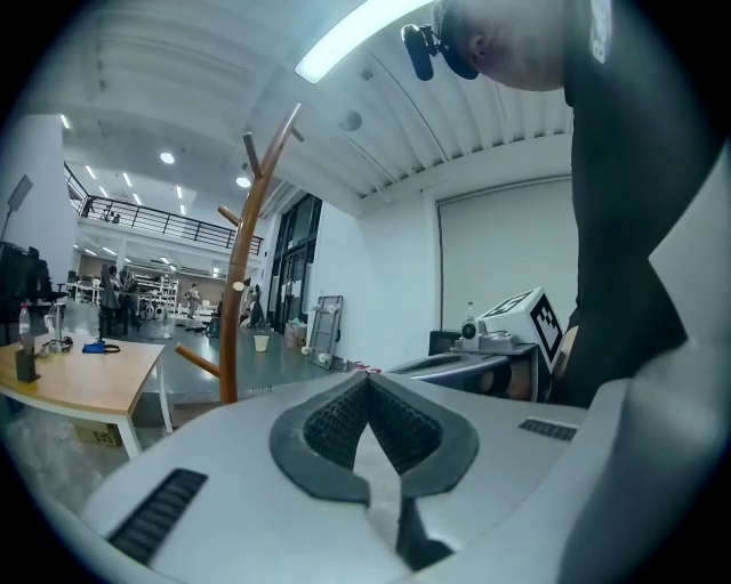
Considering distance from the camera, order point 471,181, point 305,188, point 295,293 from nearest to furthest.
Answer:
point 471,181
point 305,188
point 295,293

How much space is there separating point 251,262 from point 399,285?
6.486m

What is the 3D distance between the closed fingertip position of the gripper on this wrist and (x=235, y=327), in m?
0.286

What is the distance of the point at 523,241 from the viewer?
1.346 m

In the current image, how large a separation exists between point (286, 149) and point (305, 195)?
163.68 inches

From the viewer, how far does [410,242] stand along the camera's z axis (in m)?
1.986

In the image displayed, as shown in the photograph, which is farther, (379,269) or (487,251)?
(379,269)

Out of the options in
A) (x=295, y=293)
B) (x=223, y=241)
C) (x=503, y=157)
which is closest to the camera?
(x=503, y=157)

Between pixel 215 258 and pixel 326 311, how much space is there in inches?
226.57

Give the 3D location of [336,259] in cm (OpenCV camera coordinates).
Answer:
(-50.1, -53.1, 290.6)

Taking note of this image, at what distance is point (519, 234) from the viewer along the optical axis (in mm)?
1379

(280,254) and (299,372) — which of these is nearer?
(299,372)

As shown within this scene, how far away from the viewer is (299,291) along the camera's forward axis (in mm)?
4268

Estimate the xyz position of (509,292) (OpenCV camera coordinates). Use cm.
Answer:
(141.2, 2.3, 139.8)

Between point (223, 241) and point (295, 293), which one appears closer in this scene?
point (295, 293)

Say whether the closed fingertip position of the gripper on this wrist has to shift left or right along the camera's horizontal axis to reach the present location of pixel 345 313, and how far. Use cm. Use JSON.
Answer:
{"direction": "left", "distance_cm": 30.6}

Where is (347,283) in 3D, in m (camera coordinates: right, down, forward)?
(-0.271, -0.105, 2.610)

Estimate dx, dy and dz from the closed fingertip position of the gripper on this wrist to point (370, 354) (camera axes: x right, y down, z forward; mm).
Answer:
(56, 755, 1984)

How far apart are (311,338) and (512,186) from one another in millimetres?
3608

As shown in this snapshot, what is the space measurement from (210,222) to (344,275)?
6393 millimetres

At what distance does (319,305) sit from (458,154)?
2963 millimetres

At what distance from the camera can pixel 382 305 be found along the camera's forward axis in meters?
2.118

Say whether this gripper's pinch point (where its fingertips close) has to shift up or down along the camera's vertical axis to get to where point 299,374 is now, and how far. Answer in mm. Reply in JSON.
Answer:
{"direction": "down", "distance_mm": 1041}

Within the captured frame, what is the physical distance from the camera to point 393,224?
2.195 m

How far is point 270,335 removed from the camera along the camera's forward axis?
163.38 inches

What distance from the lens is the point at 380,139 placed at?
146.9cm

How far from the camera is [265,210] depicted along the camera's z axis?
6.079 m
